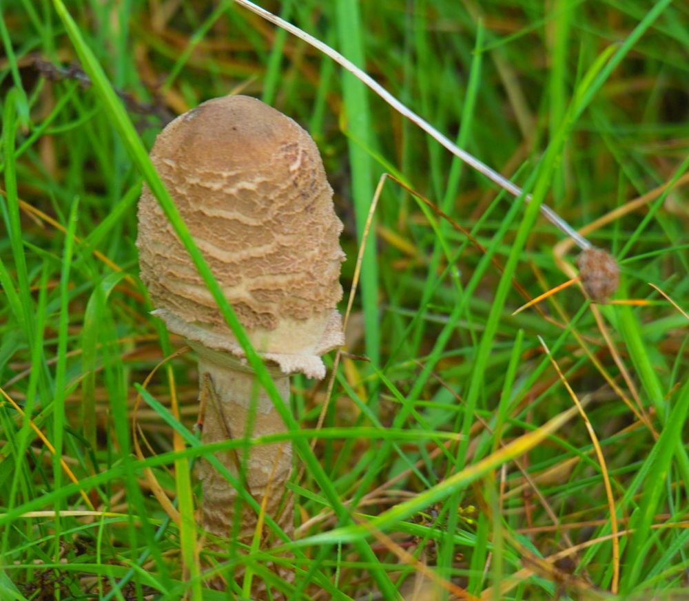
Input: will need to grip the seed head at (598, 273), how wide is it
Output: 0.4 inches
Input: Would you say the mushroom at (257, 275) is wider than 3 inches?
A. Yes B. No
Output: B.
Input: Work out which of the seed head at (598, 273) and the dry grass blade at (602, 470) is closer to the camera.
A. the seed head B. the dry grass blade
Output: A.
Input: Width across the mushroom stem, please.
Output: 1.0 inches
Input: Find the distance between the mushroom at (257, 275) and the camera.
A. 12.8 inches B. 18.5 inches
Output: A.
